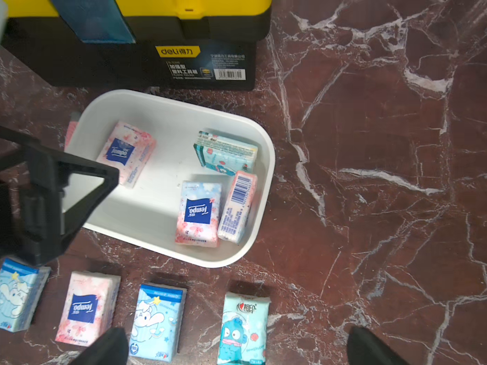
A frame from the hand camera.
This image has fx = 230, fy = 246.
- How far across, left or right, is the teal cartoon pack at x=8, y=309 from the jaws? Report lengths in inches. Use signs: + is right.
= -11.0
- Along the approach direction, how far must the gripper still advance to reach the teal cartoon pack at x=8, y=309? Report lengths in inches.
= 5.4
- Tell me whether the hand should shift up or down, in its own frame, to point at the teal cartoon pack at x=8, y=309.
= down
